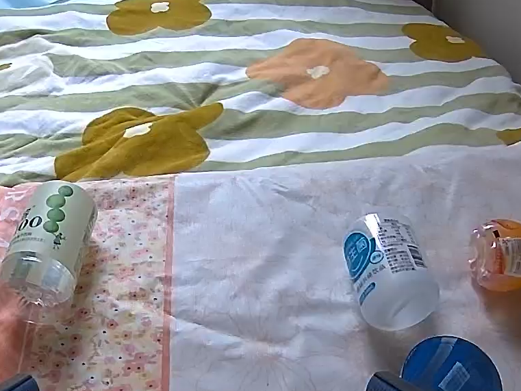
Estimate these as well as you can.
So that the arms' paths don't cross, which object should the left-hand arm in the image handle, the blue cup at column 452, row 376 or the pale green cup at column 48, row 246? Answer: The pale green cup.
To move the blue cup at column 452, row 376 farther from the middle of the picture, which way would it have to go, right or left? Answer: Right.
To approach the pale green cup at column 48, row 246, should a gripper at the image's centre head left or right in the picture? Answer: Left.
